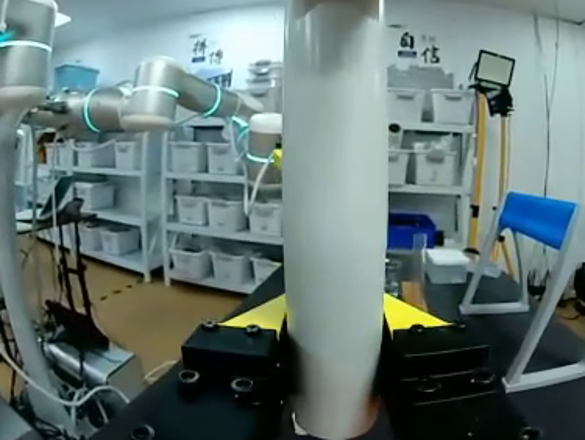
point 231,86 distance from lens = 9.3 ft
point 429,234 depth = 6.6 ft
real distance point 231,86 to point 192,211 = 3.9 ft
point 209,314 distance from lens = 7.5 ft
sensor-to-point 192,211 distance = 8.5 ft
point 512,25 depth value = 6.8 ft
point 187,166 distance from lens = 8.2 ft
